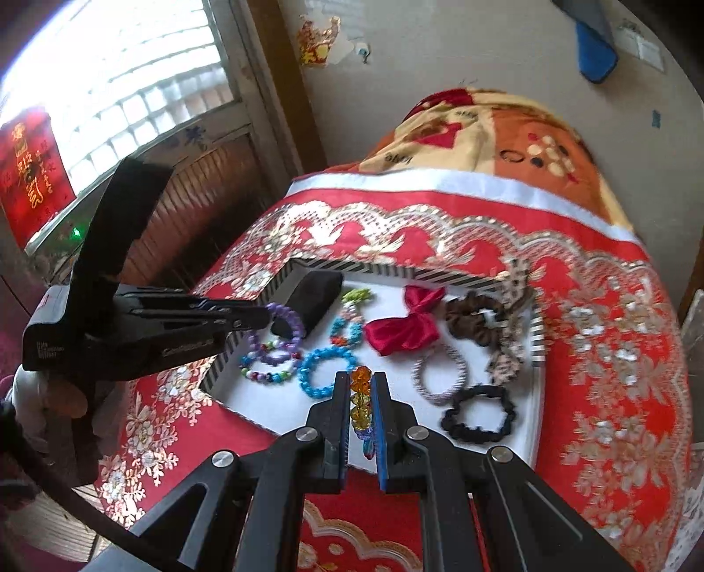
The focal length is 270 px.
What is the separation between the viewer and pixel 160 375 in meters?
0.335

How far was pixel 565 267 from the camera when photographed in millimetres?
291

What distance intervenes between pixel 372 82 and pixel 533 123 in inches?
17.09

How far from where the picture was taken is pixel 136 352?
0.292ft

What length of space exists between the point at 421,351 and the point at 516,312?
111 millimetres

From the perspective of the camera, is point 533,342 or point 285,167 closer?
point 533,342

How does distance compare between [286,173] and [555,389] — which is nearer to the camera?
[555,389]

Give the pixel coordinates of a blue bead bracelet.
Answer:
(325, 368)

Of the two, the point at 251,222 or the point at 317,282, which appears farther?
the point at 251,222

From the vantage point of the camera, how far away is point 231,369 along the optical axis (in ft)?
0.982

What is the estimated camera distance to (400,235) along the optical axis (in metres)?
0.397

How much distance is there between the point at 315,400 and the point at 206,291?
319 millimetres

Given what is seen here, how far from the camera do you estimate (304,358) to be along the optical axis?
30.1cm

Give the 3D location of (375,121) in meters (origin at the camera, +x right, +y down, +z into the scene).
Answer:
(0.060, -0.556, 0.648)

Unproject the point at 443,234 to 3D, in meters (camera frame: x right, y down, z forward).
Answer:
(0.131, -0.114, 0.370)

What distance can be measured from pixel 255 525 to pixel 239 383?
28.3 centimetres

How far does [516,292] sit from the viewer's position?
0.800 ft

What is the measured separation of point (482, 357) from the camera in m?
0.255
